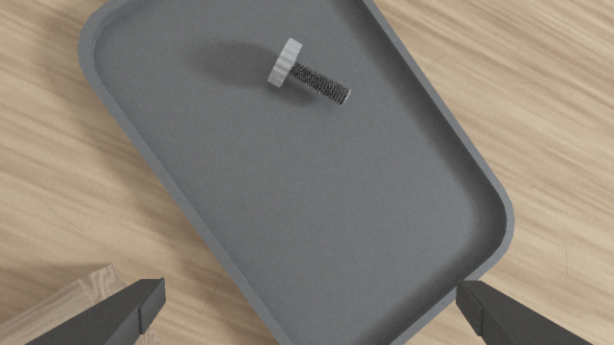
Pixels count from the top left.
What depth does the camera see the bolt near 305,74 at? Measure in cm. 22.7
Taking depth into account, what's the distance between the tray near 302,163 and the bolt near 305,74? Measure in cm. 4.5
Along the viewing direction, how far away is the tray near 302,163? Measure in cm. 23.8
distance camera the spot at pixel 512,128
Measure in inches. 10.5
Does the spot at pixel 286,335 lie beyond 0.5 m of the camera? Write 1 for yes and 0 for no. 0
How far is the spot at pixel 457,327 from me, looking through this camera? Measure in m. 0.248
